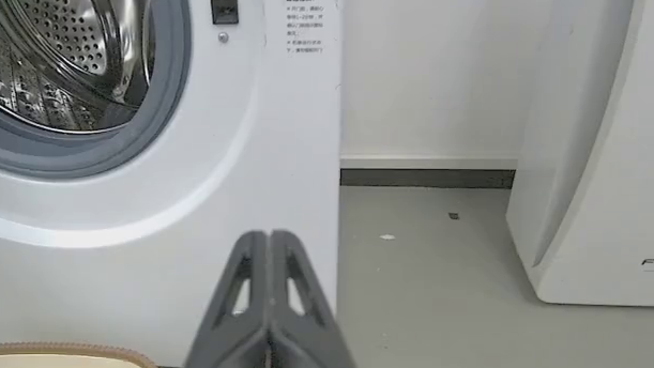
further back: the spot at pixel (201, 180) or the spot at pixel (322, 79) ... spot at pixel (201, 180)
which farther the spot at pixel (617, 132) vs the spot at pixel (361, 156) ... spot at pixel (361, 156)
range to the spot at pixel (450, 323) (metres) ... 0.79
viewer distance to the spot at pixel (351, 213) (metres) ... 1.03
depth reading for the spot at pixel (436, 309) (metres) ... 0.81
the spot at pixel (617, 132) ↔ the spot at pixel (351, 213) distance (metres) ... 0.49
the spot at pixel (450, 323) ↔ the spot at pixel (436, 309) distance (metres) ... 0.03
